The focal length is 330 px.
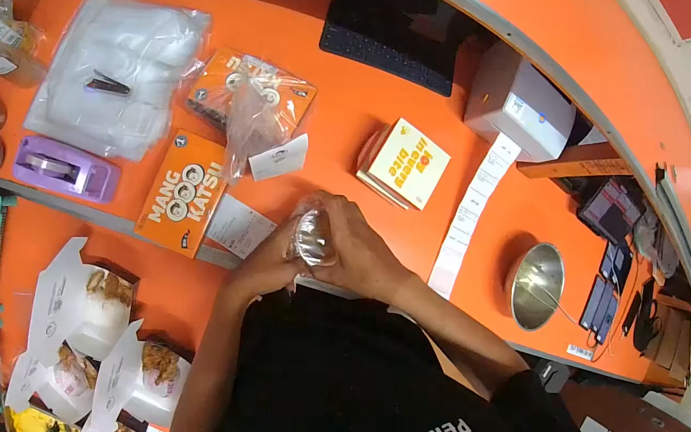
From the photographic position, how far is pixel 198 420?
32.7 cm

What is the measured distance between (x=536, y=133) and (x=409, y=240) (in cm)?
33.5

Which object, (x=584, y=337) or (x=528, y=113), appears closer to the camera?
(x=528, y=113)

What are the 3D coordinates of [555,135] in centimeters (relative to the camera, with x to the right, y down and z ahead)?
(41.4, -17.1, 54.3)

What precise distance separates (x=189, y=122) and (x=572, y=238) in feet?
3.109

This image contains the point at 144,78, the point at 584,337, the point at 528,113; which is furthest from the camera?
the point at 584,337

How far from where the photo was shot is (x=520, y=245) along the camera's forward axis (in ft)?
2.433

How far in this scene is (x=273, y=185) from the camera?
0.552 meters

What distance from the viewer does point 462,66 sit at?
0.654 meters

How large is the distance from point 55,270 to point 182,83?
15.60 inches

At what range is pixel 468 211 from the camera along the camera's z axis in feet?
2.115

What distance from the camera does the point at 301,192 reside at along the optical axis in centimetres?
56.8

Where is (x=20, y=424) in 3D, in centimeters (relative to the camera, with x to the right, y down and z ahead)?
(-84.2, 51.5, 41.0)

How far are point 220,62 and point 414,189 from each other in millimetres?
369

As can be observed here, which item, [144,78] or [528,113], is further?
[528,113]

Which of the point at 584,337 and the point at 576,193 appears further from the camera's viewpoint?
the point at 584,337

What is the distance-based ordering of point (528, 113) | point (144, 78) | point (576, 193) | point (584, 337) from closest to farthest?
point (144, 78) → point (528, 113) → point (576, 193) → point (584, 337)

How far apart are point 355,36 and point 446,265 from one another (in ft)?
1.600

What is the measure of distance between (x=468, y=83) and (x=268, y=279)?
0.589 metres

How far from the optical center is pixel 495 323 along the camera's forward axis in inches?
27.93

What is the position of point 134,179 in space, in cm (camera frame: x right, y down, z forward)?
(-34.4, -7.3, 47.1)

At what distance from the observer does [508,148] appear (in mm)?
605

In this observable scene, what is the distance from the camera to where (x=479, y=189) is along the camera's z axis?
2.083 ft
